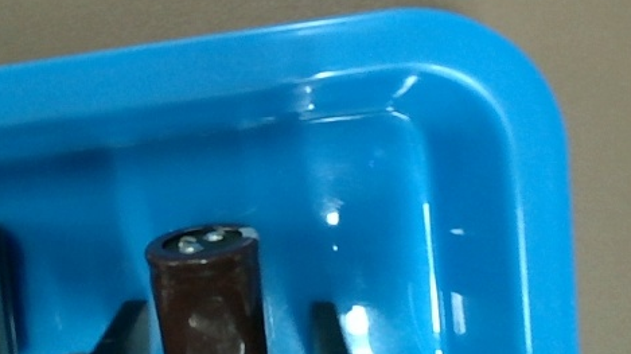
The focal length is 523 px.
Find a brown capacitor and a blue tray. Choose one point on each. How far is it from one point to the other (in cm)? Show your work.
Brown capacitor: pixel (213, 346), depth: about 12.0 cm
Blue tray: pixel (497, 171), depth: about 12.3 cm
Offset in the image plane: about 7.8 cm
Depth offset = 12.3 - 12.0 = 0.3 cm
Distance = sqrt(offset in the image plane^2 + depth offset^2) = sqrt(7.8^2 + 0.3^2) = 7.8 cm
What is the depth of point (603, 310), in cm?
15.5
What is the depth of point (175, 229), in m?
0.151
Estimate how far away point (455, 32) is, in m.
0.114
